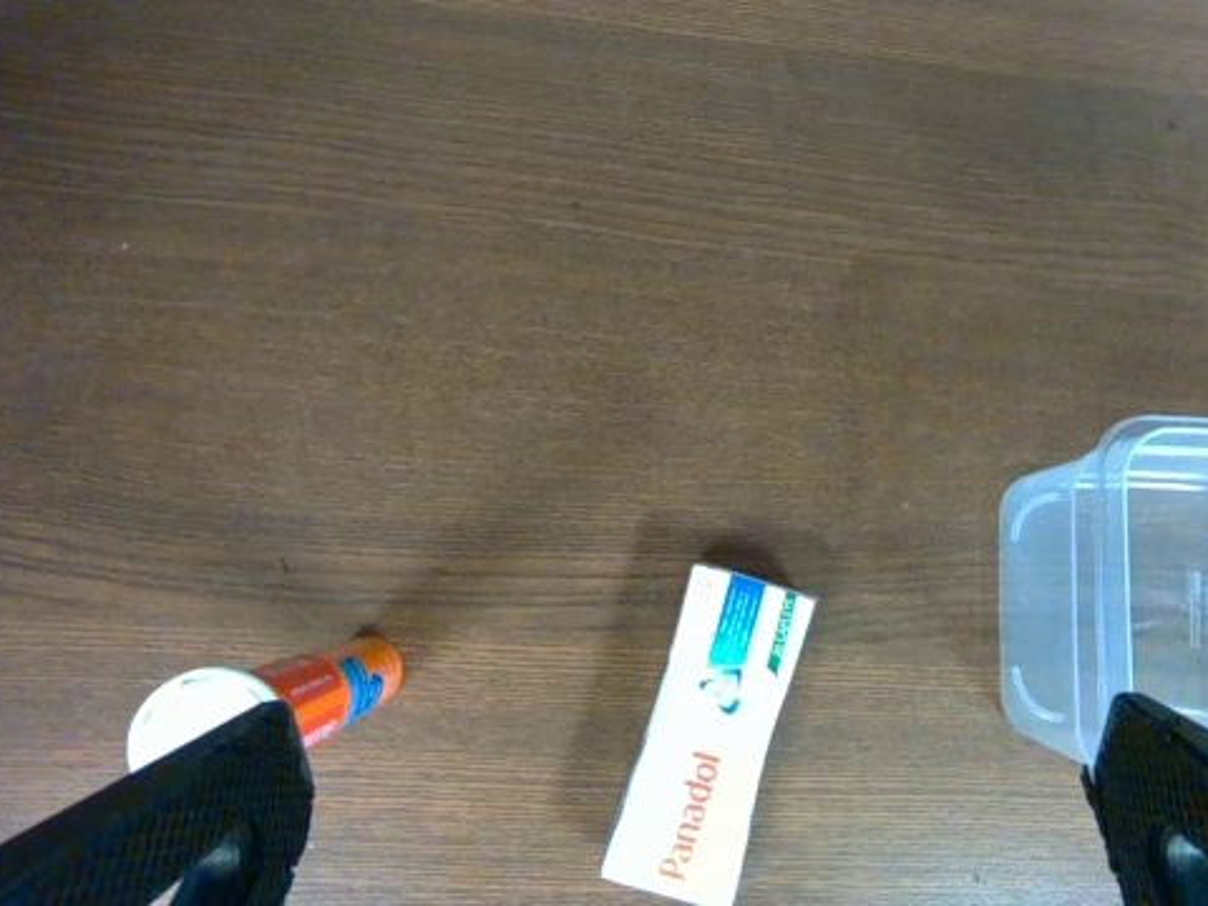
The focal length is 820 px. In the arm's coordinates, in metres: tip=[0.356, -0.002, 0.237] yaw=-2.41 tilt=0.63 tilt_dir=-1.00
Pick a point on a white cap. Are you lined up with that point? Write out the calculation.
White cap: at (212, 693)
Spot straight below the gripper: (639, 633)
Offset right in the image ≈ -0.104 m
Offset up in the image ≈ -0.007 m
Image right, in the arm's axes = (cos(yaw), sin(yaw)) = (cos(-2.41), sin(-2.41)) = (-0.744, -0.668)
Image up, in the arm's axes = (-sin(yaw), cos(yaw)) = (0.668, -0.744)
Move = offset right * image right + offset up * image up = -0.104 * (-0.744, -0.668) + (-0.007) * (0.668, -0.744) = (0.073, 0.075) m
New position = tip + move = (0.356, -0.002) + (0.073, 0.075) = (0.429, 0.073) m
Distance to move = sqrt(0.073^2 + 0.075^2) = 0.105 m
Lined up (within 0.02 m)? 0.105 >= 0.02, so no
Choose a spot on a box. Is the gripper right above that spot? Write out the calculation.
Box: at (675, 846)
Spot straight below the gripper: (639, 633)
Offset right in the image ≈ 0.013 m
Offset up in the image ≈ -0.075 m
Image right, in the arm's axes = (cos(yaw), sin(yaw)) = (cos(-2.41), sin(-2.41)) = (-0.744, -0.668)
Image up, in the arm's axes = (-sin(yaw), cos(yaw)) = (0.668, -0.744)
Move = offset right * image right + offset up * image up = 0.013 * (-0.744, -0.668) + (-0.075) * (0.668, -0.744) = (-0.060, 0.047) m
New position = tip + move = (0.356, -0.002) + (-0.060, 0.047) = (0.296, 0.045) m
Distance to move = sqrt((-0.060)^2 + 0.047^2) = 0.076 m
Lined up (within 0.02 m)? 0.076 >= 0.02, so no
